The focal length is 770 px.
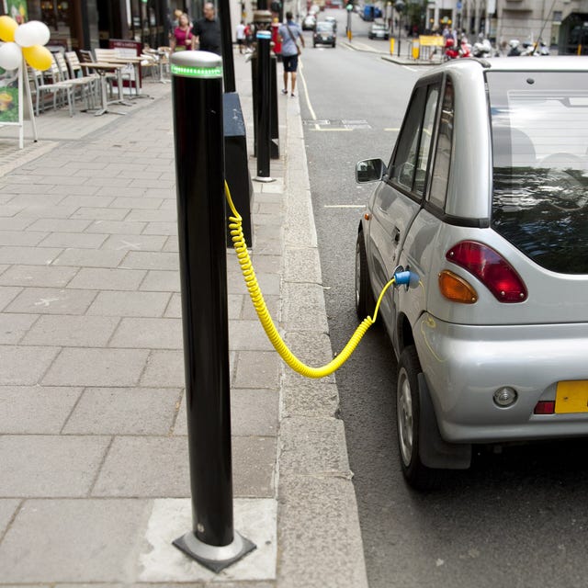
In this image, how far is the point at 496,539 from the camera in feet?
9.52

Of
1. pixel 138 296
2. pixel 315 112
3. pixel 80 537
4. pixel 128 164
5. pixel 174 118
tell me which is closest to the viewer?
pixel 174 118

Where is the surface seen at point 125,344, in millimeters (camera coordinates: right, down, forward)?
(-982, 292, 4492)

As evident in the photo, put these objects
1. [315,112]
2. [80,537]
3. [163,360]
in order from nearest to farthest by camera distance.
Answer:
1. [80,537]
2. [163,360]
3. [315,112]

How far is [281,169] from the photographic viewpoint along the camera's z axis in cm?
1030

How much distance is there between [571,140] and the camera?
120 inches

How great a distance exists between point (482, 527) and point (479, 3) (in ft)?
226

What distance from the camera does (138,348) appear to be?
14.6 ft

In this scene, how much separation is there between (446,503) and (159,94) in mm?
17461

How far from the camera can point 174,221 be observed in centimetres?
725

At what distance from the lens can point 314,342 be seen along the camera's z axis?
4645 millimetres

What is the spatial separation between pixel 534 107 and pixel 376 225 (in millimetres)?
1351

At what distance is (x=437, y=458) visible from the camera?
2961 millimetres

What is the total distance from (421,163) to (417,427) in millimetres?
1261

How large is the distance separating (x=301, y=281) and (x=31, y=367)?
7.18 feet

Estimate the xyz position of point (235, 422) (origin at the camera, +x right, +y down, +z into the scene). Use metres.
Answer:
(-0.27, 0.60, 3.62)

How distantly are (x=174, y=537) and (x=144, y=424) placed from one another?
0.94 m

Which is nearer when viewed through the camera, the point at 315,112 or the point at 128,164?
the point at 128,164

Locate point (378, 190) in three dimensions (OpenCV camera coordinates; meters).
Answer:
(0.48, -0.58, 4.35)

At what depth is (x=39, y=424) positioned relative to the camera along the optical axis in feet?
11.6

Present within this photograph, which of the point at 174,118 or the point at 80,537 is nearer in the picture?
the point at 174,118

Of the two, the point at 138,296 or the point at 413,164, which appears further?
the point at 138,296

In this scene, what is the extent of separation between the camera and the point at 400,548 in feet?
9.37
